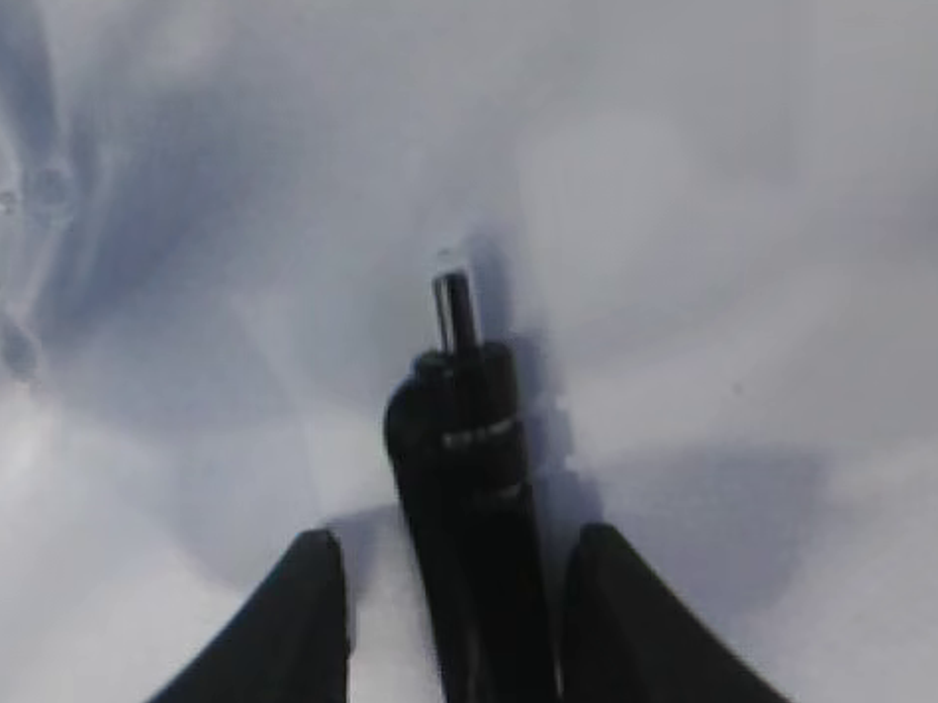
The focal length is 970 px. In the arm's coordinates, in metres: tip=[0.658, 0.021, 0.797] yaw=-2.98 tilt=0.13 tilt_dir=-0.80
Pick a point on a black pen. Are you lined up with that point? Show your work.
Black pen: pixel (473, 492)
Where the gripper would land: (448, 557)
Error right in the image ≈ 0.003 m
Error up in the image ≈ 0.013 m
Image right, in the arm's axes = (cos(yaw), sin(yaw)) = (cos(-2.98), sin(-2.98)) = (-0.987, -0.161)
Image up, in the arm's axes = (-sin(yaw), cos(yaw)) = (0.161, -0.987)
Move = error right · image right + error up · image up = 0.003 · (-0.987, -0.161) + 0.013 · (0.161, -0.987) = (-0.001, -0.013) m
New position = tip + move = (0.658, 0.021) + (-0.001, -0.013) = (0.657, 0.008) m
Distance to move = √((-0.001)² + (-0.013)²) = 0.013 m
Lined up (within 0.02 m)? 0.013 < 0.02, so yes
